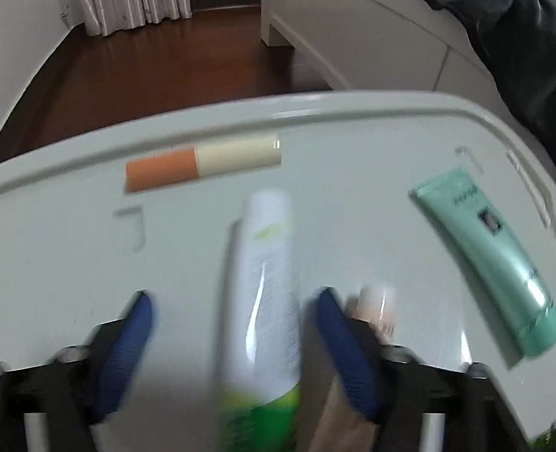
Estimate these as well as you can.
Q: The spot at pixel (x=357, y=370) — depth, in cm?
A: 8.0
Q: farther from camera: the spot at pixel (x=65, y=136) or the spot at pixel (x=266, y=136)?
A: spot at pixel (x=65, y=136)
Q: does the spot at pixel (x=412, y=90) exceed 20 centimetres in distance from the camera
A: Yes.
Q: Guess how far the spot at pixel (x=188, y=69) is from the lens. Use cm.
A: 96.3
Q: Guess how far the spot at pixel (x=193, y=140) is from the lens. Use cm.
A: 16.1
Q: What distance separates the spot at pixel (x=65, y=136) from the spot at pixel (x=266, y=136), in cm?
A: 89.8
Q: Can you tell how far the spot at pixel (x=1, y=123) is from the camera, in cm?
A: 59.1
